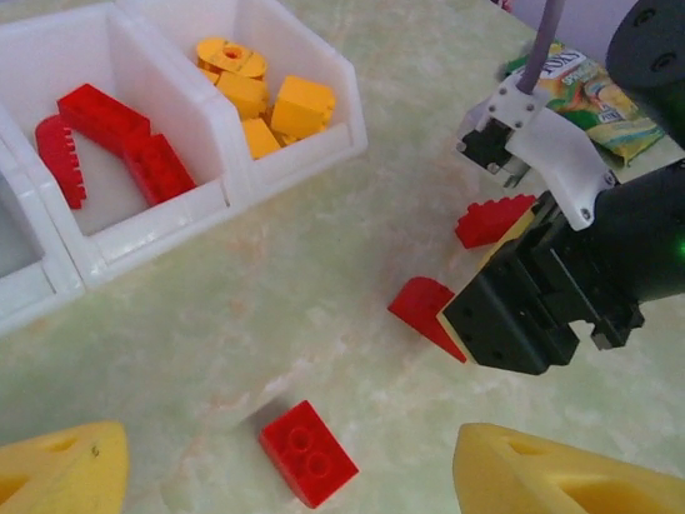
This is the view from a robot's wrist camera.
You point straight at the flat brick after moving 0.4 inches right and 5.8 inches down.
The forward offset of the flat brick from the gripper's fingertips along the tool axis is 4.4 inches.
